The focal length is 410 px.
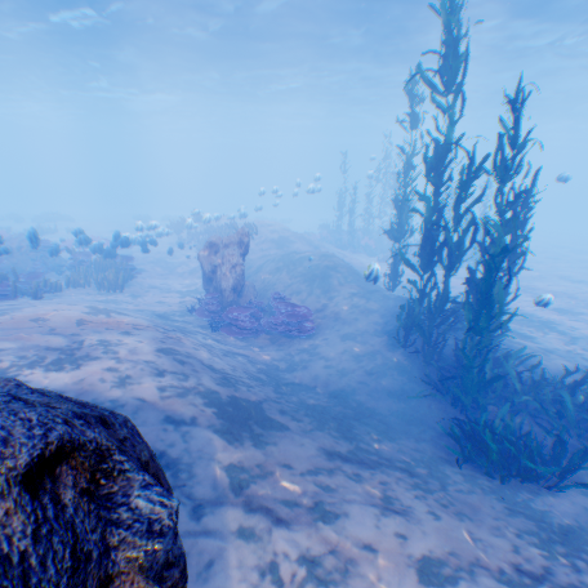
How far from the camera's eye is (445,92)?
30.7 ft

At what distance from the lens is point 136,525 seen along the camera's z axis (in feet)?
4.53

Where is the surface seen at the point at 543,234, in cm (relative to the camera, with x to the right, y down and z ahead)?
(2799, -642, 5096)

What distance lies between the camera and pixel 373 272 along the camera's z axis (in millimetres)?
11550

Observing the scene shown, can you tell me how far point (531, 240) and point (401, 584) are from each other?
46.1 meters

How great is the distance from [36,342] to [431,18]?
25322 millimetres

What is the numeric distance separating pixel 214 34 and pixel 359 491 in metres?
28.0

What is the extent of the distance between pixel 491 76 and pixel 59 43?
31.5 meters

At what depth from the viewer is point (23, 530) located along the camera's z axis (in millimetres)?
1033

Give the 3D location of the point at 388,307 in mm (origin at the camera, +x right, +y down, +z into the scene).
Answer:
(2746, 470, 12593)

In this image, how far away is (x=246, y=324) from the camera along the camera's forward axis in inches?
485

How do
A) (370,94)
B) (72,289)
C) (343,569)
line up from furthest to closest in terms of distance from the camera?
(370,94), (72,289), (343,569)

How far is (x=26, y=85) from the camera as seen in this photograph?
39.7 meters

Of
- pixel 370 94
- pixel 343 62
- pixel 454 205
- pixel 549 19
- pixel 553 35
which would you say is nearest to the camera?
pixel 454 205

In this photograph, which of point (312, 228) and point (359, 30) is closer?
point (359, 30)

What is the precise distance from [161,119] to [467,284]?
61.2 meters

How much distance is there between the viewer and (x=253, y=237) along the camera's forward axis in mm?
20864

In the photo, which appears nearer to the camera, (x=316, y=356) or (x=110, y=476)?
(x=110, y=476)

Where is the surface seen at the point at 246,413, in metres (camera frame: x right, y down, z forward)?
(-0.73, 1.83, 6.10)

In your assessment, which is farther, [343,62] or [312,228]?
[312,228]

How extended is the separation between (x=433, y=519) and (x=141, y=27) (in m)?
28.9

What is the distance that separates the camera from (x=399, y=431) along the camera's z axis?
7.74 m

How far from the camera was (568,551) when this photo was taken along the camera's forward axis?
495cm
